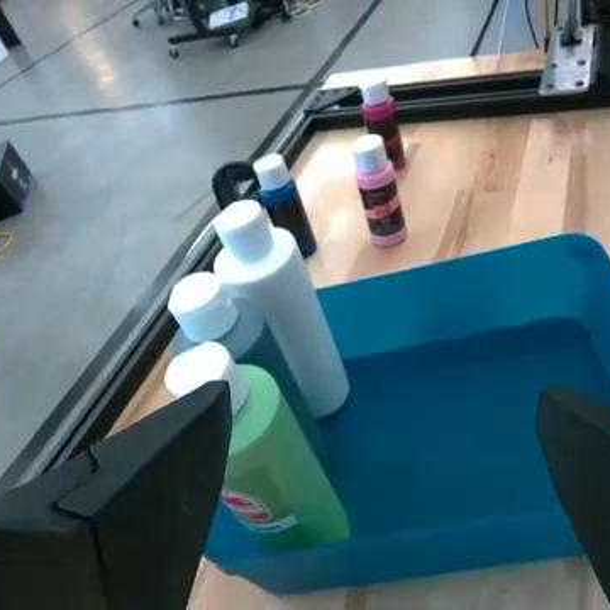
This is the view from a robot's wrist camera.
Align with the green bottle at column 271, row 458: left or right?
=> My answer: left.
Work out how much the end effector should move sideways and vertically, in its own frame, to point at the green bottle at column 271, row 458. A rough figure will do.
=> It's 4 centimeters left and 8 centimeters down.
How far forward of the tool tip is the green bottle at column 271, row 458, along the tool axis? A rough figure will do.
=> 10 centimeters more.
